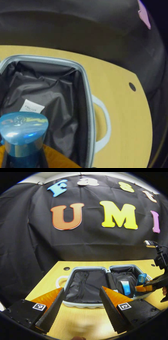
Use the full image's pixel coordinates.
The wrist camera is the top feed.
Tell me the distance from the viewpoint to the glossy blue bottle at <22, 138>. Round it.
Roughly 7 centimeters from the viewpoint.
Tell me the distance from the viewpoint to point <14, 17>. Round it.
Roughly 44 centimeters from the viewpoint.
Tell me the distance from the viewpoint to point <19, 128>. Round it.
Roughly 7 centimeters from the viewpoint.
